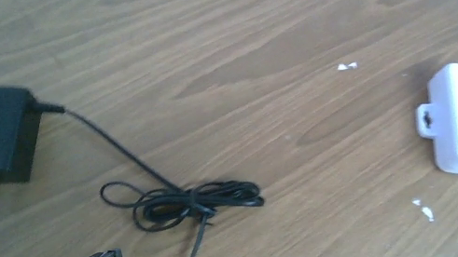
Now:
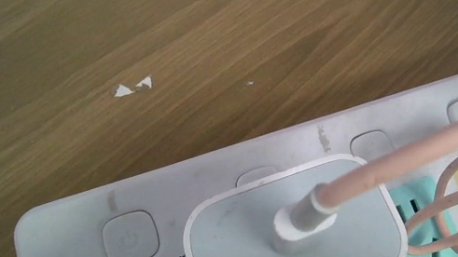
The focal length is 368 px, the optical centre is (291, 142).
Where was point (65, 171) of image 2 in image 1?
[317, 101]
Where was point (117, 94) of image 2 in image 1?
[338, 68]
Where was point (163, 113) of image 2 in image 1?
[362, 81]
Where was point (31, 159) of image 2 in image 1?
[300, 92]
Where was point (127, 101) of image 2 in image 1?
[344, 72]
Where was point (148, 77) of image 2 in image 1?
[354, 62]
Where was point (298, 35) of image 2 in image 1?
[427, 55]
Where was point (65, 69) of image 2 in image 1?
[313, 51]
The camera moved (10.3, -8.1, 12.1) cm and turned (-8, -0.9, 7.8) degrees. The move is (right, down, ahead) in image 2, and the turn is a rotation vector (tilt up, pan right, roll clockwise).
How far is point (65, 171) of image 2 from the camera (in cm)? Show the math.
In image 1: (317, 101)
Lens distortion: small
Corrected for the turn = (317, 101) rotated by (8, 0.9, -7.8) degrees = (314, 44)
Parallax in x = 314 - 65 = 249 px
Pixels from centre = 314 - 291 = 23 px
Depth = (focal length × move right - pixels from centre × move ahead) / parallax = (368 × 10.3 - 23 × 12.1) / 249 = (3790.4 - 278.3) / 249 = 3512.1 / 249 = 14.1 cm
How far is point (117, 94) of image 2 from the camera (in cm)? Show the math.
In image 1: (338, 68)
Lens distortion: small
Corrected for the turn = (338, 68) rotated by (8, 0.9, -7.8) degrees = (331, 6)
Parallax in x = 331 - 117 = 214 px
Pixels from centre = 331 - 291 = 40 px
Depth = (focal length × move right - pixels from centre × move ahead) / parallax = (368 × 10.3 - 40 × 12.1) / 214 = (3790.4 - 484) / 214 = 3306.4 / 214 = 15.5 cm
